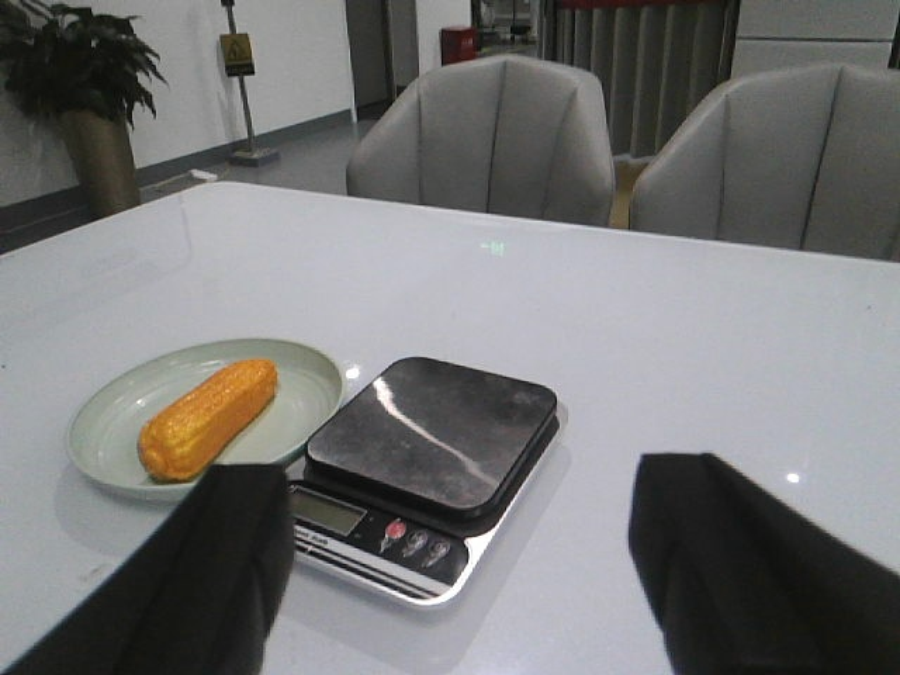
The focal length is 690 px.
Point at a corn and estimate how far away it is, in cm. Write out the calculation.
Location: (186, 436)
Endpoints: (189, 393), (230, 439)
Span in the image = sqrt((230 - 189)^2 + (439 - 393)^2) = 62 px
Physical span: about 4.4 cm
Depth = focal length * physical span / span in the image = 690 * 4.4 / 62 = 49.0 cm
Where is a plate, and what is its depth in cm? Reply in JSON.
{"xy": [104, 429], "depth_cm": 52.3}
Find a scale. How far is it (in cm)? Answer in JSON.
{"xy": [404, 485], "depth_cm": 41.0}
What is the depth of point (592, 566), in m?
0.40
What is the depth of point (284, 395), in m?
0.56
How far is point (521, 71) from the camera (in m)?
1.24
